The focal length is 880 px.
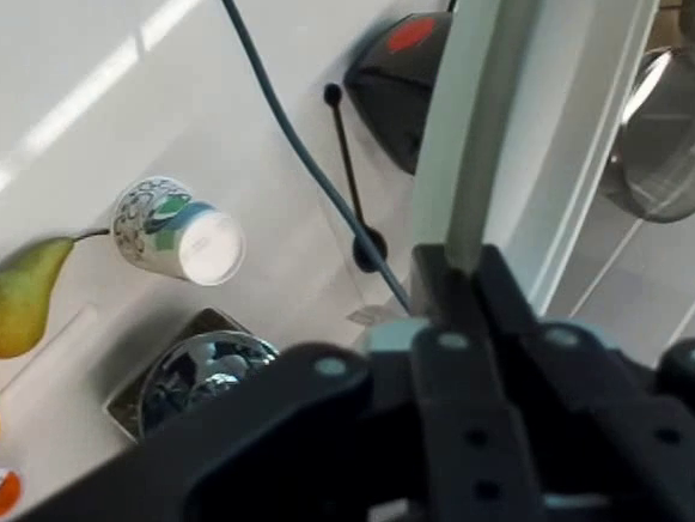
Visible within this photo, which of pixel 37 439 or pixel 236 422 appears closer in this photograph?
pixel 236 422

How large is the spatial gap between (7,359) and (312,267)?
0.318 meters

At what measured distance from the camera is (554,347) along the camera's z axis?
0.130 metres

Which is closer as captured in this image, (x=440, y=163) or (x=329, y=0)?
(x=440, y=163)

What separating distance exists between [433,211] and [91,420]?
2.186ft

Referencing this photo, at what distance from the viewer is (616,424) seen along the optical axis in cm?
10.4

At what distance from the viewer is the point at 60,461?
76.0 cm

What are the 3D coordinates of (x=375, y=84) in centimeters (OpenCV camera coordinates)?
(2.6, -17.0, 83.3)

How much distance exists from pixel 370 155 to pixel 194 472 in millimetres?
812

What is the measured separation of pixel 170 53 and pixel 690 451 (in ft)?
2.332

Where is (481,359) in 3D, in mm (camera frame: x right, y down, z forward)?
(19, 14, 127)

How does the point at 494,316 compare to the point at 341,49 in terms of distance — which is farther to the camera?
the point at 341,49

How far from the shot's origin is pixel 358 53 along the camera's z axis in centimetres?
86.5

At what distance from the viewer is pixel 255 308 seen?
85.8 centimetres

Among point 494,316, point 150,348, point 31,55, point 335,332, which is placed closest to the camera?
point 494,316

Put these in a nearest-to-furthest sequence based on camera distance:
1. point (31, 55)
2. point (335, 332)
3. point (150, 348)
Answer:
point (31, 55)
point (150, 348)
point (335, 332)

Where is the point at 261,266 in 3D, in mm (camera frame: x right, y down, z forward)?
(-84, 5, 852)

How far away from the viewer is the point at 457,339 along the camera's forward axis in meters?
0.131

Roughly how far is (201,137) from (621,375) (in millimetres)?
697

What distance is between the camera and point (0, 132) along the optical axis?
26.95 inches

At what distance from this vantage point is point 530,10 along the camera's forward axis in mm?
152

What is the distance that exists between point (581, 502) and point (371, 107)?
77.4 centimetres

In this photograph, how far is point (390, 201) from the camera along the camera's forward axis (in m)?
0.927
